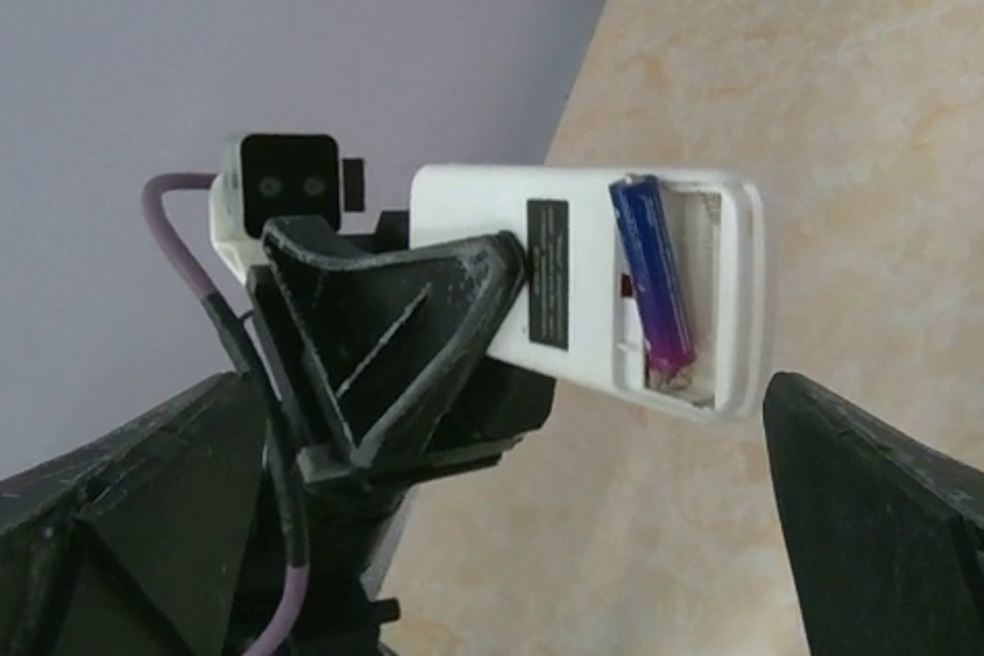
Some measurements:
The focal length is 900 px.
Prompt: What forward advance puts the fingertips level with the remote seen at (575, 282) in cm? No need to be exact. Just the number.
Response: 6

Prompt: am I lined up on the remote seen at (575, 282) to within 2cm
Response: no

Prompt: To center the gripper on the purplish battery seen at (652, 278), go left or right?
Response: right

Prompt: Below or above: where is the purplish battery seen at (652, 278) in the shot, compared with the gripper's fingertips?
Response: above

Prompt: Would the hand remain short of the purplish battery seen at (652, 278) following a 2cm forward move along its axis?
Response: yes

